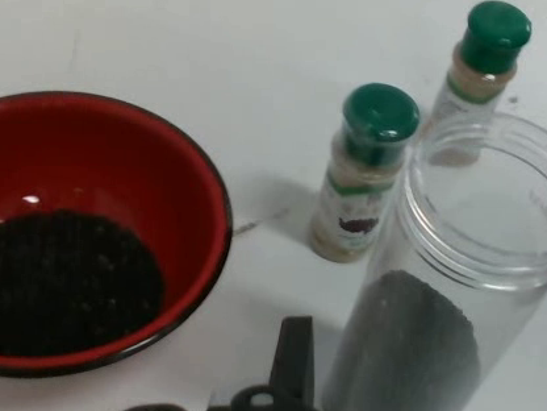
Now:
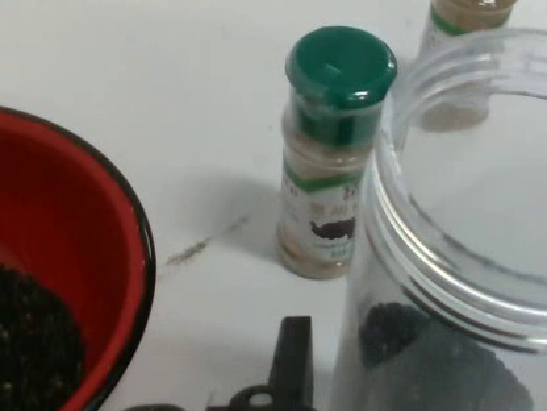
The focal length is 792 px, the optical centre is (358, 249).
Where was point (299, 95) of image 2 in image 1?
[349, 127]
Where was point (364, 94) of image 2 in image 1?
[394, 133]
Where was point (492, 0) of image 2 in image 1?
[492, 77]
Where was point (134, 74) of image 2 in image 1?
[213, 90]
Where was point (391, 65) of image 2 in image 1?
[415, 115]
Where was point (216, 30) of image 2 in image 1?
[278, 65]
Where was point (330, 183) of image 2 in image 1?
[359, 191]
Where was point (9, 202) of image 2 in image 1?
[123, 172]
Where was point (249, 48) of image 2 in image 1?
[302, 82]
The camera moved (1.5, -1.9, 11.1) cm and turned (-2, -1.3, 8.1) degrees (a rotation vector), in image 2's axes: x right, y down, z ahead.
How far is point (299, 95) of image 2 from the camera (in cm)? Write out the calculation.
Match in image 1: (349, 127)
Lens distortion: small
Corrected for the turn = (349, 127) rotated by (2, 1.3, -8.1) degrees = (348, 100)
Disparity in x = 348 - 299 = 49 px
Pixels from centre = 348 - 358 = -10 px
Depth = (focal length * move right - pixels from centre * move ahead) / disparity = (792 * 1.5 - (-10) * 11.1) / 49 = (1188 - (-111)) / 49 = 1299 / 49 = 26.5 cm
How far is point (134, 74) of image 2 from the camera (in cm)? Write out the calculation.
Match in image 1: (213, 90)
Lens distortion: small
Corrected for the turn = (213, 90) rotated by (2, 1.3, -8.1) degrees = (208, 83)
Disparity in x = 208 - 134 = 74 px
Pixels from centre = 208 - 358 = -150 px
Depth = (focal length * move right - pixels from centre * move ahead) / disparity = (792 * 1.5 - (-150) * 11.1) / 74 = (1188 - (-1665)) / 74 = 2853 / 74 = 38.6 cm
